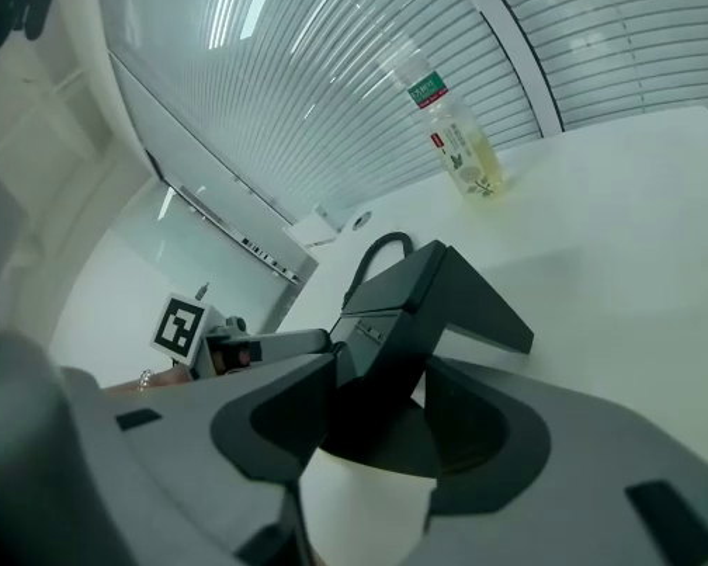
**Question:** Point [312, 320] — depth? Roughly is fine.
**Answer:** Depth: 42 cm.

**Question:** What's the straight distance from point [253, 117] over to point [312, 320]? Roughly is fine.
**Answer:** They're about 64 cm apart.

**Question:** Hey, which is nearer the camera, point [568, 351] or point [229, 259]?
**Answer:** Point [568, 351], by the look of it.

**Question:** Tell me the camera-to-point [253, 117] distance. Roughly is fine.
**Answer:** I'd say 53 cm.

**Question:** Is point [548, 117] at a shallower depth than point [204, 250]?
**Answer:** yes

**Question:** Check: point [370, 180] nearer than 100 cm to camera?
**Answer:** yes

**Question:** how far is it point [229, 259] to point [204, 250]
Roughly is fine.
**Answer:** It comes to 35 cm.

